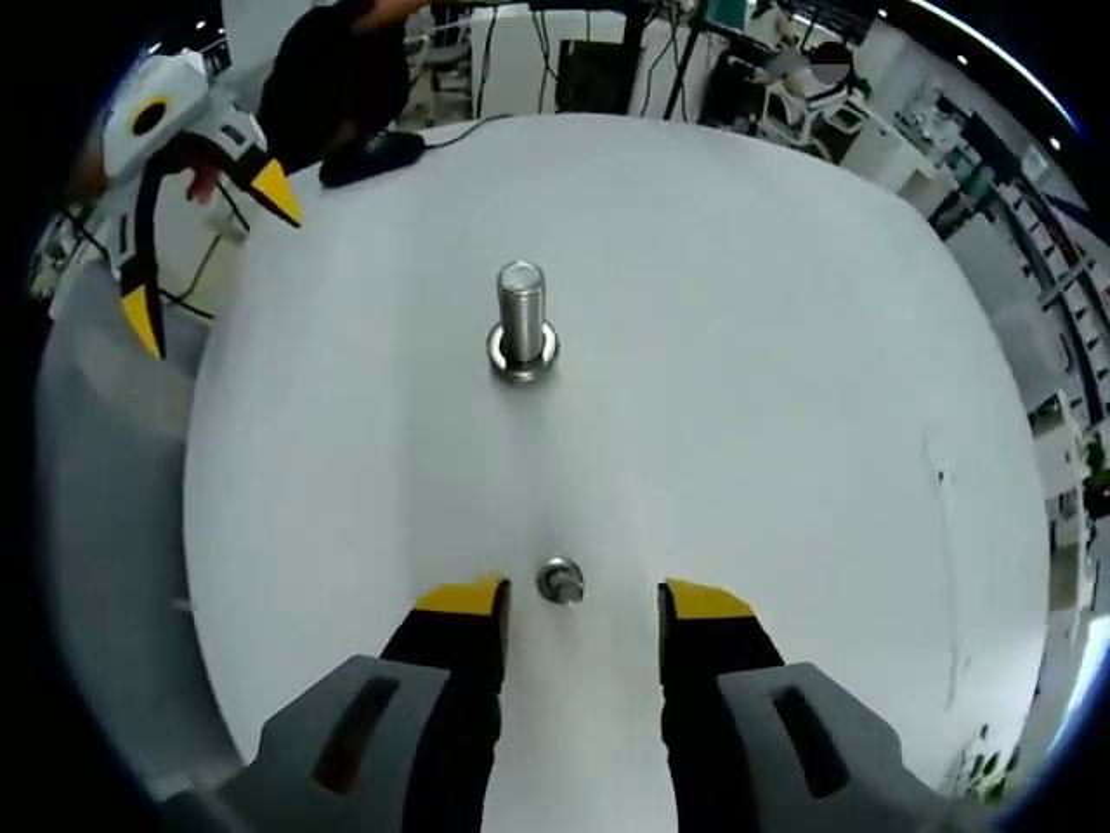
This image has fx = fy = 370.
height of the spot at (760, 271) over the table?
0 millimeters.
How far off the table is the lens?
174 millimeters.
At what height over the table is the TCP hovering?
35 millimeters.
